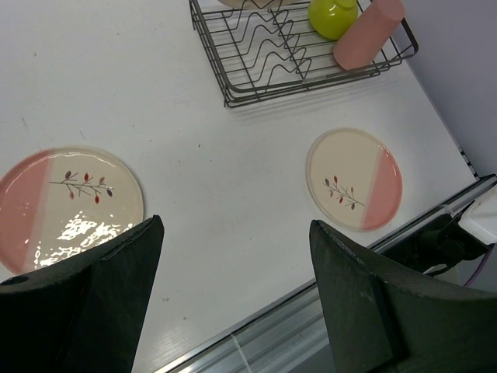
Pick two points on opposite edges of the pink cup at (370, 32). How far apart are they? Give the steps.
True size ≈ 7.1 cm
Endpoints: (356, 21), (384, 44)
Size in the image = √((384 − 356)² + (44 − 21)²) = 36 px
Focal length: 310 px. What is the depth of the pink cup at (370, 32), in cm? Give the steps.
Depth = focal length × true size ÷ size in the image = 310 × 7.1 ÷ 36 = 61.1 cm
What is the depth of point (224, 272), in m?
0.49
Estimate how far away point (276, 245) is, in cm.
53.0
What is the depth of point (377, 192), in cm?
60.3
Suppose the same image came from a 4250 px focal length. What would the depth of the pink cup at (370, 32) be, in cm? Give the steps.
Depth = focal length × true size ÷ size in the image = 4250 × 7.1 ÷ 36 = 838.2 cm
